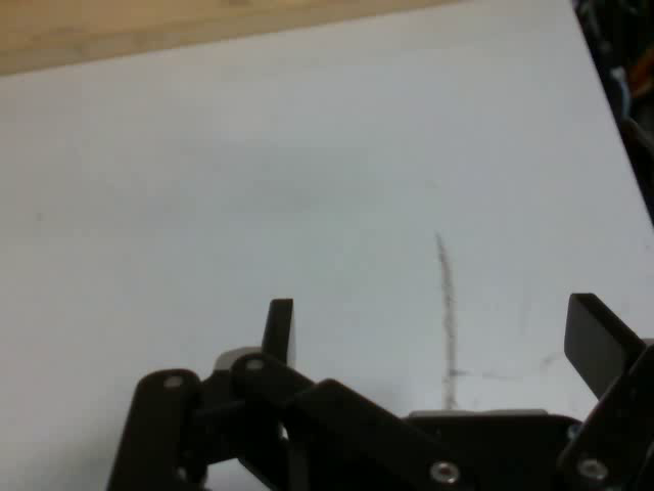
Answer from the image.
Q1. How far into the scene is the spot at x=540, y=139, counting from the camera?
A1. From where the picture was taken, the spot at x=540, y=139 is about 34.6 cm away.

Q2. From where this photo was taken, how far away is the tabletop located at x=308, y=165?
A2. The scene depth at the tabletop located at x=308, y=165 is 32.5 cm.

Q3. Could you estimate how far the spot at x=487, y=167 is from the camera?
A3. The camera sees the spot at x=487, y=167 at a depth of 33.5 cm.

Q4. Guess how far the spot at x=580, y=224 is from the lens.
A4. From the lens, the spot at x=580, y=224 is about 32.8 cm away.

Q5. How far does the spot at x=86, y=96 lie from the point of view of this shot?
A5. The spot at x=86, y=96 sits 32.8 cm from the camera.

Q6. Distance between the spot at x=86, y=96 and the tabletop located at x=308, y=165 please
A6. The tabletop located at x=308, y=165 lies at a distance from the spot at x=86, y=96 of about 12.2 cm.

Q7. what is distance of the spot at x=94, y=108 to the camera
A7. Relative to the camera, the spot at x=94, y=108 sits at a depth of 32.6 cm.

